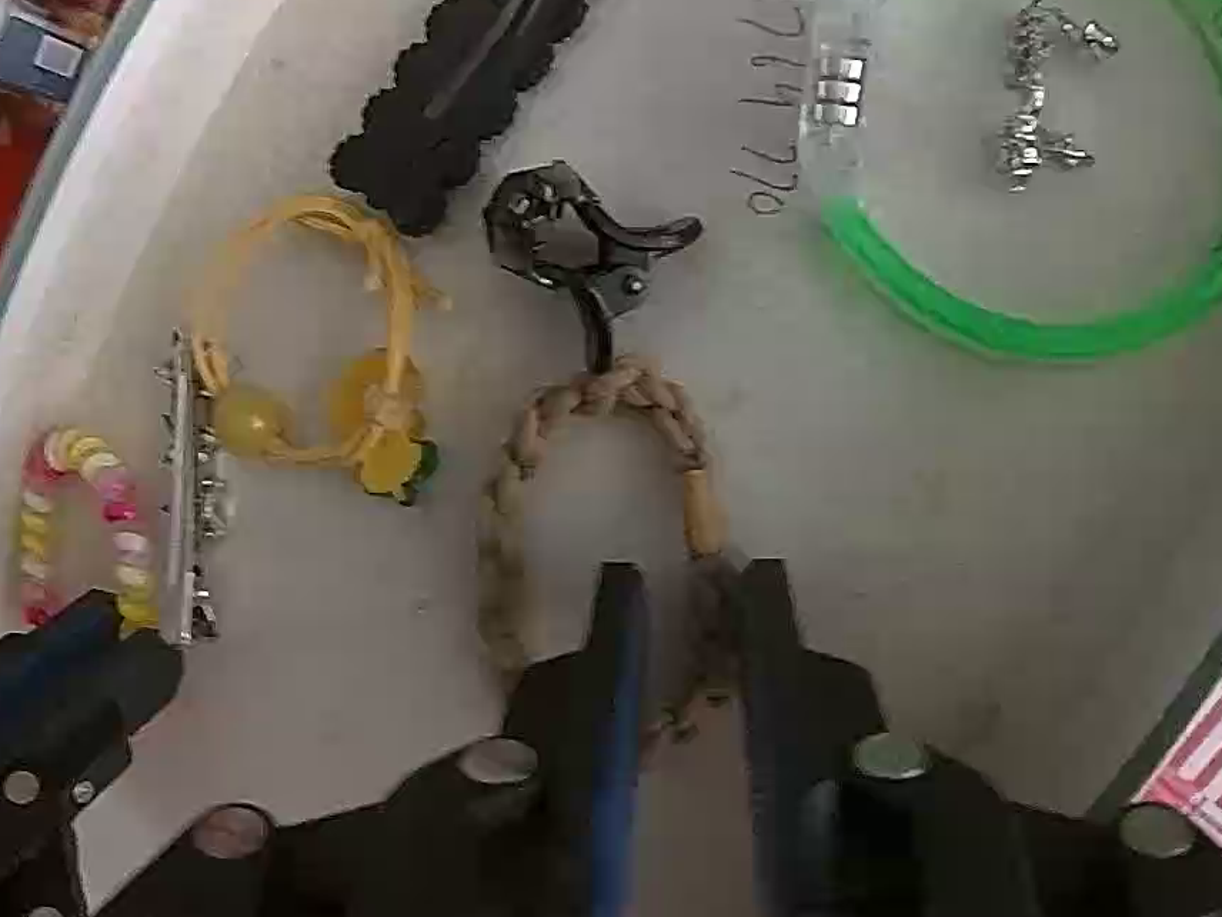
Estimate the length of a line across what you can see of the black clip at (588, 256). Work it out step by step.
Real size ≈ 2.7 cm
Edge pixels: (495, 191), (646, 296)
Apparent size = √((646 − 495)² + (296 − 191)²) = 184 px
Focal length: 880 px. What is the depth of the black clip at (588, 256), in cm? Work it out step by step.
Distance = focal length × real size ÷ apparent size = 880 × 2.7 ÷ 184 = 12.9 cm
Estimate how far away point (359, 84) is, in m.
0.16
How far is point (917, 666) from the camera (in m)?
0.12
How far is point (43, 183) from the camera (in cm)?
14.2
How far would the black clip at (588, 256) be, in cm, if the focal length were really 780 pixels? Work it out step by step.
Distance = focal length × real size ÷ apparent size = 780 × 2.7 ÷ 184 = 11.4 cm
